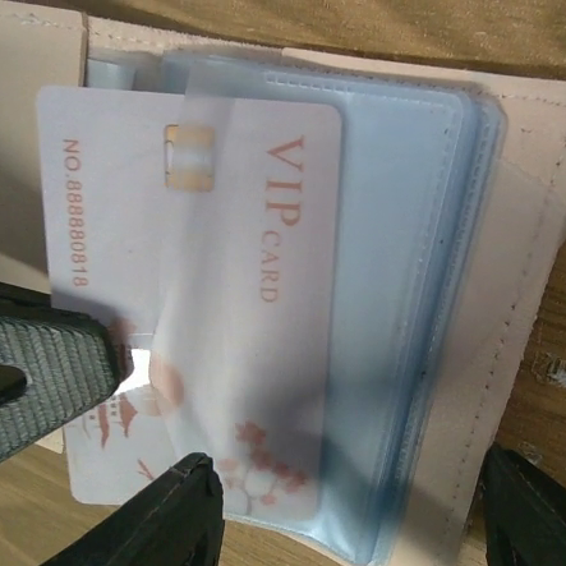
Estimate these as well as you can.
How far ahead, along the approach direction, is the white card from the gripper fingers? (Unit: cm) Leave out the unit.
1.6

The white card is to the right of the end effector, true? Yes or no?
no

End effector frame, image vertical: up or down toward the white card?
up

